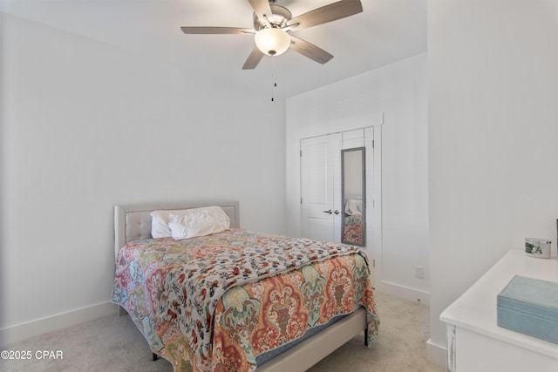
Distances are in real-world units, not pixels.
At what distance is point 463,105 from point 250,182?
9.28ft

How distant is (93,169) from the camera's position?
8.87ft

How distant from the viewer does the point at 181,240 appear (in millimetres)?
2660

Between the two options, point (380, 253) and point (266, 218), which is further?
point (266, 218)

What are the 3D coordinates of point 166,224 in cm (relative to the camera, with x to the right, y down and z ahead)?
(-118, 40, 287)

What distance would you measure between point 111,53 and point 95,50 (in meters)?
0.14

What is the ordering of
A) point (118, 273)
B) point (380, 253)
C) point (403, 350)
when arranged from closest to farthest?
point (403, 350) < point (118, 273) < point (380, 253)

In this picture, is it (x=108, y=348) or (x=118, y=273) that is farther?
(x=118, y=273)

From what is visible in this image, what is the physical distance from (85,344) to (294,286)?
6.17 ft

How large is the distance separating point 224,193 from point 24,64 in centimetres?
231

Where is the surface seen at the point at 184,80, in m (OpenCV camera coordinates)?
(-1.16, -1.30, 3.37)

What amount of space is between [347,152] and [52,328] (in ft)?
11.9

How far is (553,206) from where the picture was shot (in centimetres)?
151

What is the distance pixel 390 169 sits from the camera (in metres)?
3.27

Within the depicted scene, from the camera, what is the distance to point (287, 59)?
123 inches

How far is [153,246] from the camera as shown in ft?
7.89

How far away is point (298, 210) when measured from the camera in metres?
4.36

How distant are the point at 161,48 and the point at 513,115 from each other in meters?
3.08

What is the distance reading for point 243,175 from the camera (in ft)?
13.1

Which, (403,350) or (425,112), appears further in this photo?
(425,112)

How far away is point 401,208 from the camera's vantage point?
318 centimetres

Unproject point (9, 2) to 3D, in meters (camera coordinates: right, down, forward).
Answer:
(-2.15, -1.46, 2.18)

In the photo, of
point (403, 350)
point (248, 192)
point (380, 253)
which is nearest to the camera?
point (403, 350)
